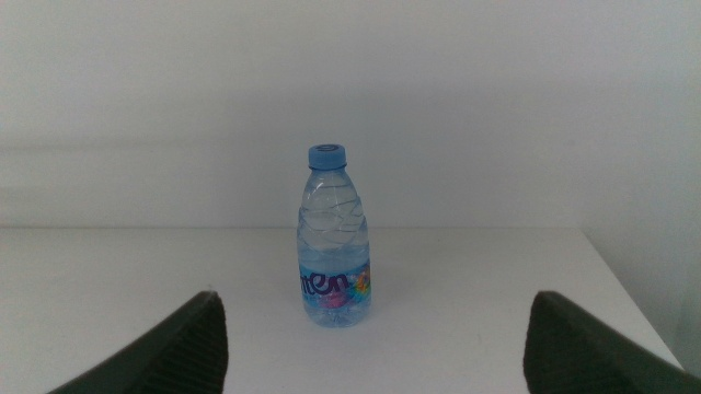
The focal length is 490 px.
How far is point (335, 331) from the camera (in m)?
0.45
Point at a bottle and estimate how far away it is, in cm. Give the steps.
Position in the image: (332, 228)
Edge pixels: (327, 144), (337, 327)
Size in the image = sqrt((337 - 327)**2 + (327 - 144)**2) = 183 px
Physical size ~ 16.6 cm
Distance = focal length * physical size / size in the image = 490 * 16.6 / 183 = 44.4 cm
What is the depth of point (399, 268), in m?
0.55
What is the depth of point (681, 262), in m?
0.62
